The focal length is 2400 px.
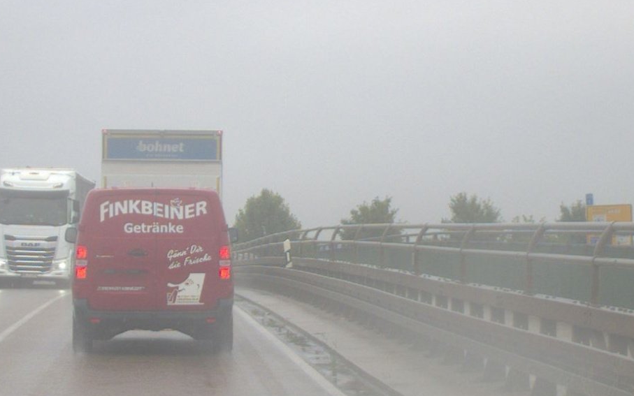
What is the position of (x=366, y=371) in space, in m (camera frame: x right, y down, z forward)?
(0.51, 1.78, 24.81)

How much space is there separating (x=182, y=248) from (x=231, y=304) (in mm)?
828

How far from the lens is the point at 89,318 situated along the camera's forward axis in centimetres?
2623

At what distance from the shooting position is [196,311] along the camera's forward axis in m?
26.3

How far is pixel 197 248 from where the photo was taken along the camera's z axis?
2631 centimetres

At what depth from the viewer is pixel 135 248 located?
26.3 m

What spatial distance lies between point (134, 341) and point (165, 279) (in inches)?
30.9

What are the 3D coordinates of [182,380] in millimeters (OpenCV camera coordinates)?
(-1483, 2008, 26336)

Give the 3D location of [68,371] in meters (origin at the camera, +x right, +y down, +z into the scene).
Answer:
(-2.46, 1.71, 23.67)

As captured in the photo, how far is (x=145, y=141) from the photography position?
49.6m

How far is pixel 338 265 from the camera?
4239 cm

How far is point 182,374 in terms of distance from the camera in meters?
26.4

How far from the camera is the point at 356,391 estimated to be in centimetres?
2107

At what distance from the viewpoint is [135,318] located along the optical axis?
26307 millimetres
